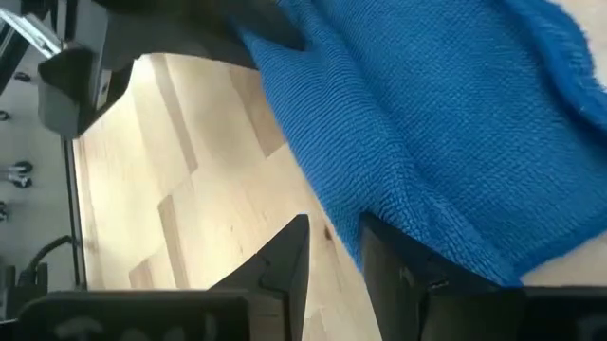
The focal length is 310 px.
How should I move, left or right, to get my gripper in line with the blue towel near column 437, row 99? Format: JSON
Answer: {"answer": "right"}
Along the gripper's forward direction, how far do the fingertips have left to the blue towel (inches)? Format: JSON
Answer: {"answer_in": 0.4}
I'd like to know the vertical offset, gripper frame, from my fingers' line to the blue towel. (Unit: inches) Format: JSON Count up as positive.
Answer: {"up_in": 1.7}
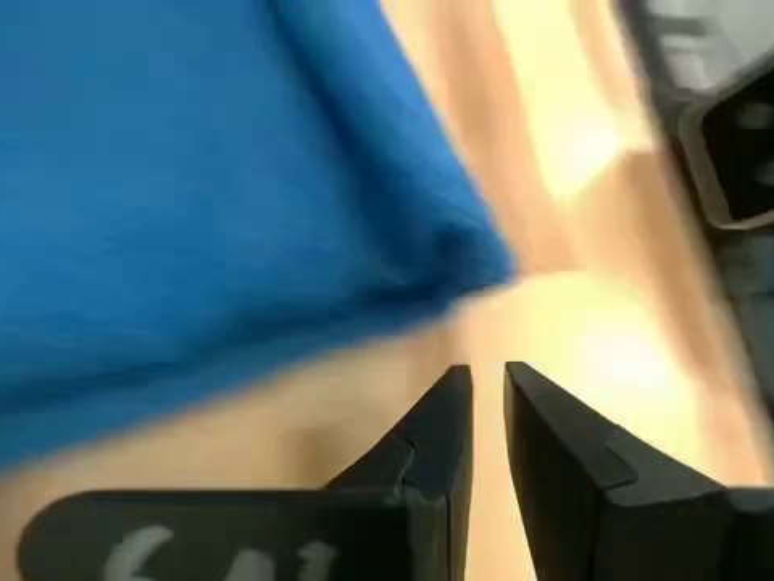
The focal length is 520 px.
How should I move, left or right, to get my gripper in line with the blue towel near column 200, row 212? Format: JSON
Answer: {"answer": "left"}
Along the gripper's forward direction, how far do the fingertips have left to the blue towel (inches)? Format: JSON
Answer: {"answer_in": 0.7}
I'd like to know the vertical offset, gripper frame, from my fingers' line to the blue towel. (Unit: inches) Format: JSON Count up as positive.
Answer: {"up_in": 1.3}
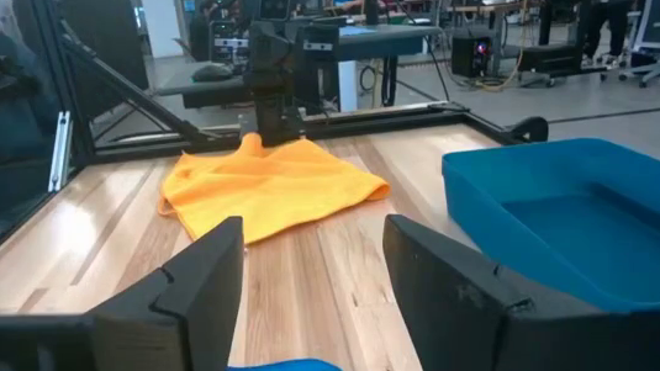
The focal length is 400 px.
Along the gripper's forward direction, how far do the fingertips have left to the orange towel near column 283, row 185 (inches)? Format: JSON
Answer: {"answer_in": 15.7}
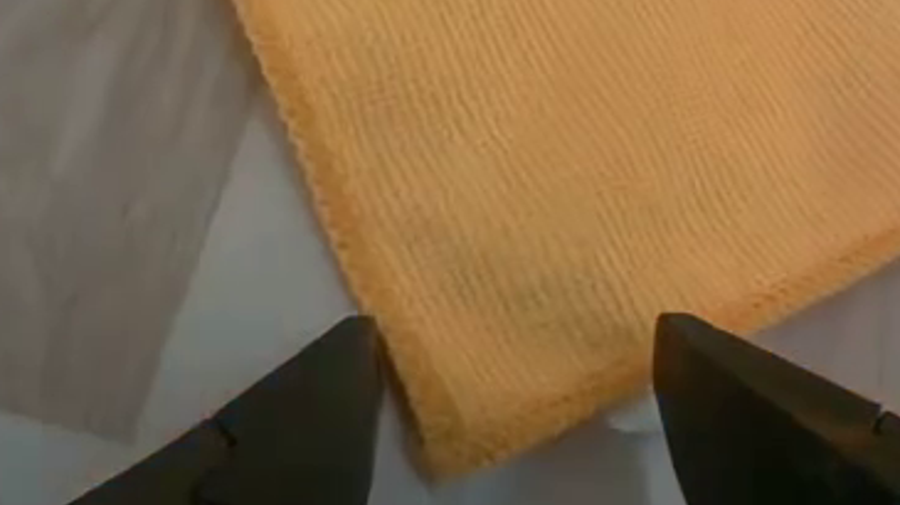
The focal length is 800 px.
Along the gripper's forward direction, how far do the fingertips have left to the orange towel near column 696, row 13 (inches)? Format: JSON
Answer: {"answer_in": 1.7}
